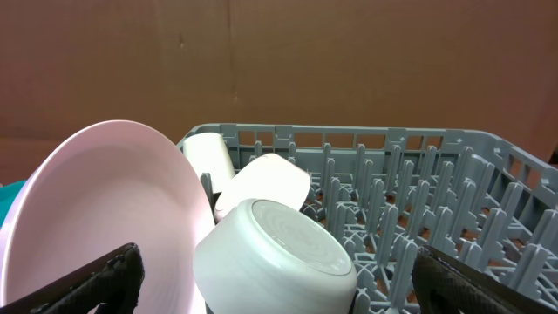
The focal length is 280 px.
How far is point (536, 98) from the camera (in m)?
0.535
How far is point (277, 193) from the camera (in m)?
0.282
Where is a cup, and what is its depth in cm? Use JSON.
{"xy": [274, 267], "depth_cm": 15.8}
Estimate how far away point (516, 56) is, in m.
0.509
